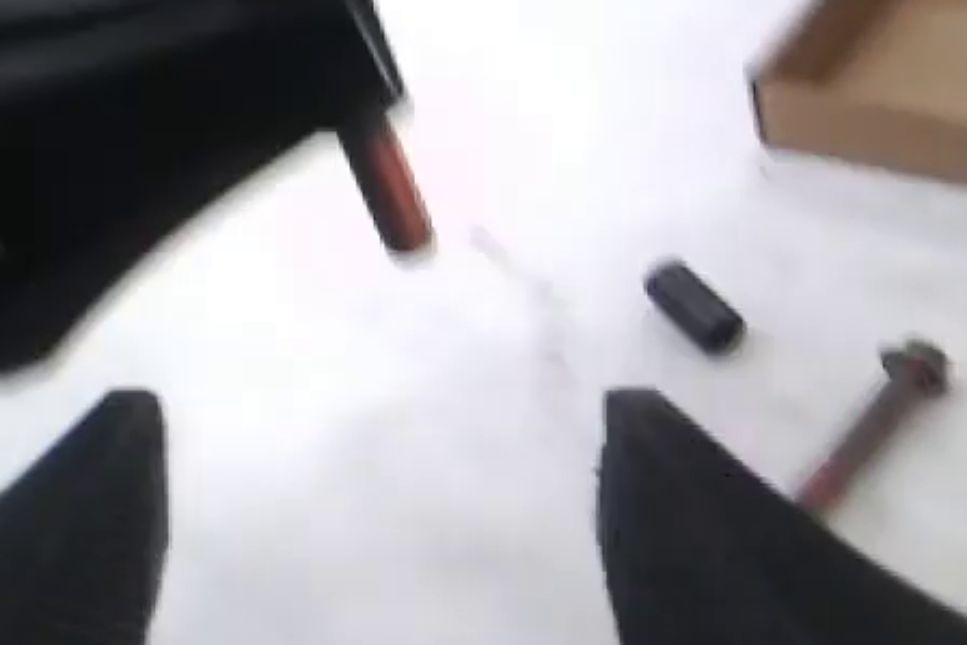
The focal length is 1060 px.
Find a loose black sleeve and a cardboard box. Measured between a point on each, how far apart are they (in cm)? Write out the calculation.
Loose black sleeve: pixel (693, 307), depth ≈ 34.9 cm
Cardboard box: pixel (866, 121), depth ≈ 37.5 cm
Gap in the image plane ≈ 9.2 cm
Depth gap = 37.5 - 34.9 = 2.6 cm
Distance = √(gap in the image plane² + depth gap²) = √(9.2² + 2.6²) = 9.6 cm
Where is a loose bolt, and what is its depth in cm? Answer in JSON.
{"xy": [866, 423], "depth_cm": 30.3}
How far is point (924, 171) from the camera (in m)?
0.375
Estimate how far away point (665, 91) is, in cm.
46.8
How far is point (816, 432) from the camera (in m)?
0.317
